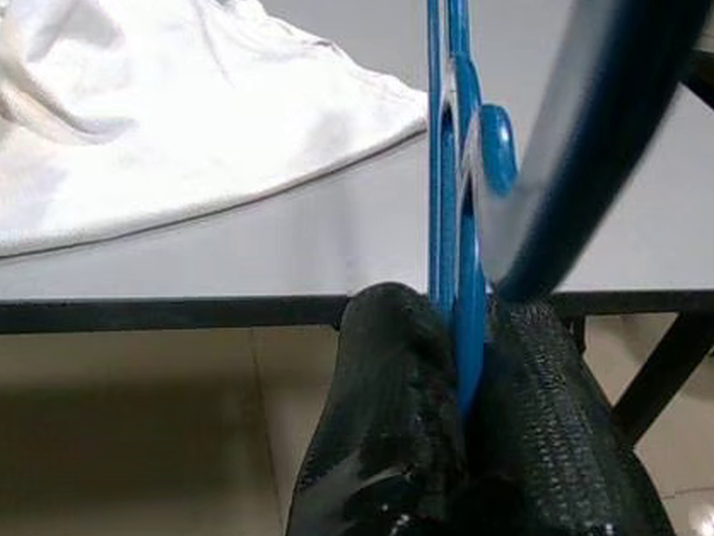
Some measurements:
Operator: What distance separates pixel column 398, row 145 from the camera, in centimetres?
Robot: The camera is 37.4 cm from pixel column 398, row 145.
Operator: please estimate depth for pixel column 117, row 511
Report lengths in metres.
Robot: It's about 0.865 m away.
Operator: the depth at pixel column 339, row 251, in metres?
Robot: Estimated at 0.300 m.
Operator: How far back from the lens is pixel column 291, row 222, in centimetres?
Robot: Close to 30.7 cm.
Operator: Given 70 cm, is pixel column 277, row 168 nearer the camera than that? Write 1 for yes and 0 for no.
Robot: 1
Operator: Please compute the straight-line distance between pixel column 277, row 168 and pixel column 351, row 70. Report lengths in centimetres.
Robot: My estimate is 10.5 cm.
